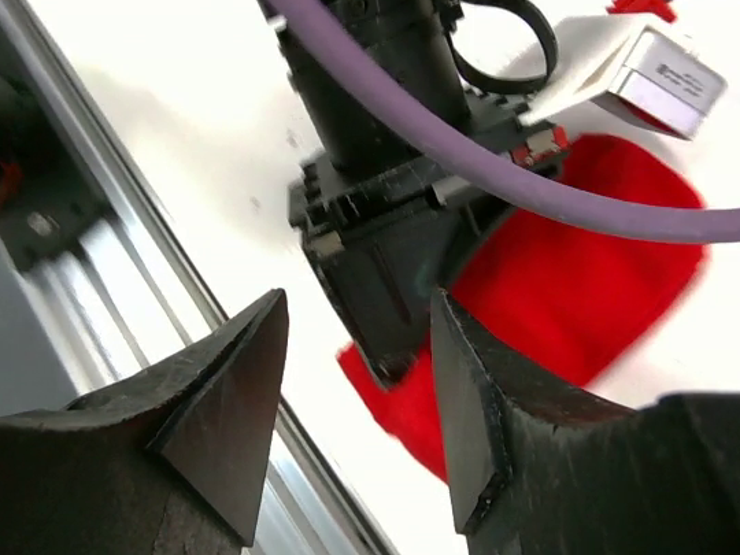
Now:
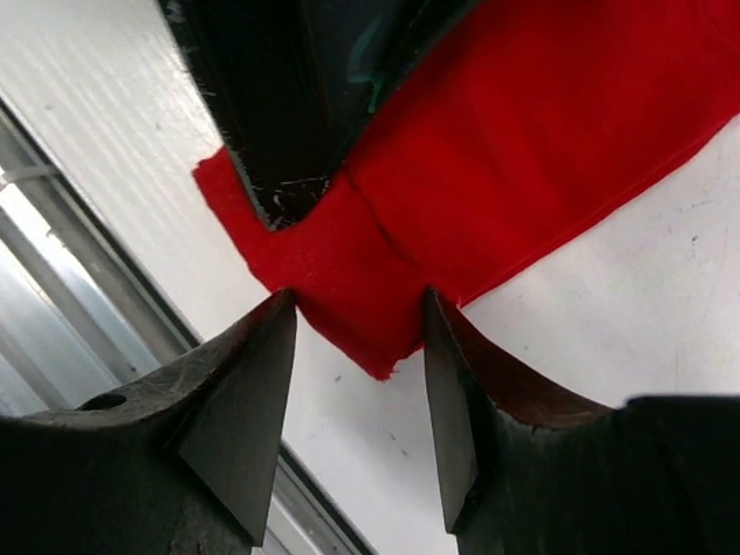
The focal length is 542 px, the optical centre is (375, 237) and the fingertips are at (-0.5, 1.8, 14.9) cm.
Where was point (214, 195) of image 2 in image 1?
[348, 369]
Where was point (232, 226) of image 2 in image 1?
[361, 390]
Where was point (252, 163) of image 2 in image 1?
[367, 347]
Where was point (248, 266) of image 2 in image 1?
[373, 417]
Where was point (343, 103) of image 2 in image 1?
[418, 307]
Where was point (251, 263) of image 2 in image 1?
[375, 415]
